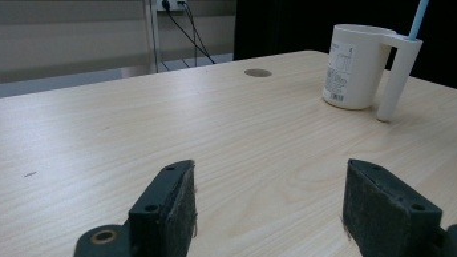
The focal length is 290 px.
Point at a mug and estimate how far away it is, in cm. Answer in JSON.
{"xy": [352, 64], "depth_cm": 35.5}
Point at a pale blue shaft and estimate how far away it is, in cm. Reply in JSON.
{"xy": [420, 16], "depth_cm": 29.5}
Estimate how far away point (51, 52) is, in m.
1.263
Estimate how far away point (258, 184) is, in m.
0.242
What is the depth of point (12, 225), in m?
0.187
